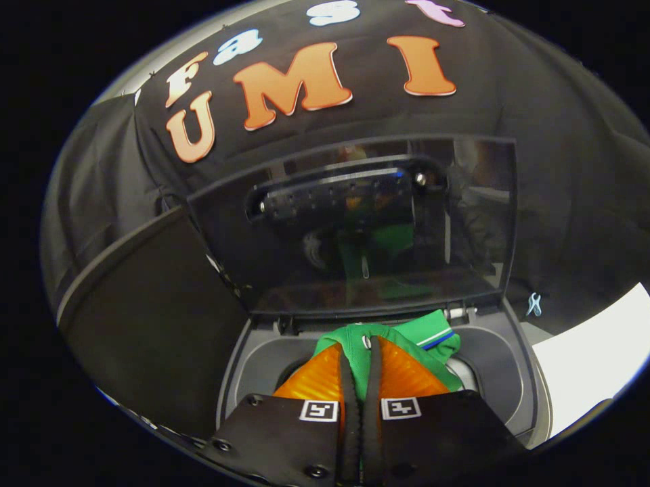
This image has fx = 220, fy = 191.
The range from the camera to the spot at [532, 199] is 526mm.
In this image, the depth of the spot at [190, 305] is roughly 266mm.
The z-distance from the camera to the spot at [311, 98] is 577mm.
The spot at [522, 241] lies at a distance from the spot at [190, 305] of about 1046mm.
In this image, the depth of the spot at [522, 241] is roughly 627mm.
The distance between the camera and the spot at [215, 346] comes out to 272mm.
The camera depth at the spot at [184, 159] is 823mm.
